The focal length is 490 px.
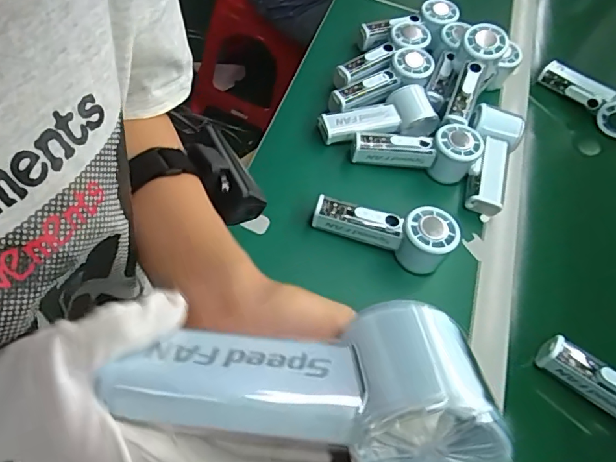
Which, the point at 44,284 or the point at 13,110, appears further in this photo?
the point at 44,284

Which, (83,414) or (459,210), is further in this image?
(459,210)

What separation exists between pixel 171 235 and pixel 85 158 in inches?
2.78

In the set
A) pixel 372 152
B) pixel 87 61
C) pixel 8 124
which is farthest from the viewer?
pixel 372 152

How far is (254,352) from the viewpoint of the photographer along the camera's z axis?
8.26 inches

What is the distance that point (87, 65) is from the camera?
18.8cm

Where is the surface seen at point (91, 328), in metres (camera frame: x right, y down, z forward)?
(-0.085, 0.038, 0.187)

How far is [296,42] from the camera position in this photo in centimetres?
111.8

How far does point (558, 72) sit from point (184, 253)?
0.794 meters

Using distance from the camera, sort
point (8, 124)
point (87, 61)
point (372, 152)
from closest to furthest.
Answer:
point (8, 124) → point (87, 61) → point (372, 152)

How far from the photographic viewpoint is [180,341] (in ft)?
0.681

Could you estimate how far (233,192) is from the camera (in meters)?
0.313

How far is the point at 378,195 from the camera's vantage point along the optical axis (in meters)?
0.661

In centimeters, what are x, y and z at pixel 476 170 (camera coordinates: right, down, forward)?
(21.3, -8.2, 67.2)

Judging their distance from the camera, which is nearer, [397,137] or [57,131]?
[57,131]

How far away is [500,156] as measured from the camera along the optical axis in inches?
26.72

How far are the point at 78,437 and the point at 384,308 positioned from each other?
0.143 metres

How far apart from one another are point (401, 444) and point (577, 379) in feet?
1.388

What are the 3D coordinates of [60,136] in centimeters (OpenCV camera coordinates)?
(-10.1, -3.8, 18.5)

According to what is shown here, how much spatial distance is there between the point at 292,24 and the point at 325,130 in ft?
1.866

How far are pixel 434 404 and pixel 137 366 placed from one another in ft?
0.372

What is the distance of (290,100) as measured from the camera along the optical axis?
0.693 m

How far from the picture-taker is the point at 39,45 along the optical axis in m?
0.168
